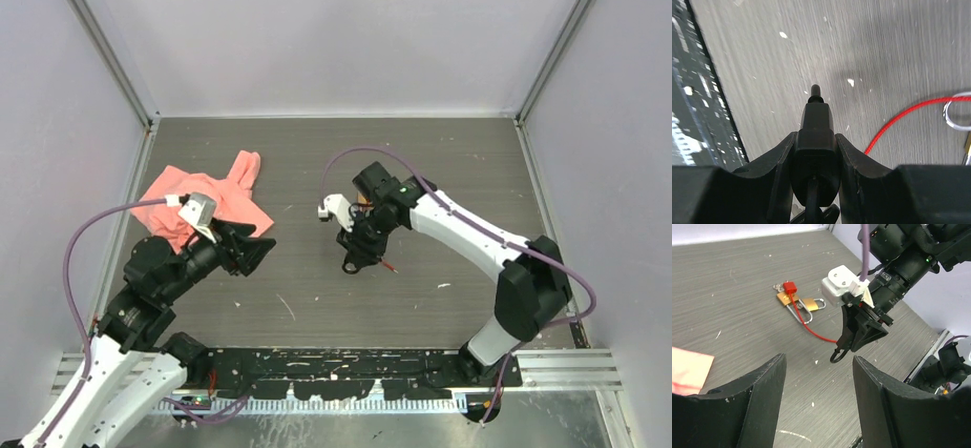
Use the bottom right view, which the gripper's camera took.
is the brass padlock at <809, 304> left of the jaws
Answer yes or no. yes
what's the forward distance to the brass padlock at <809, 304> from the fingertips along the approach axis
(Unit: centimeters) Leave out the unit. 34.0
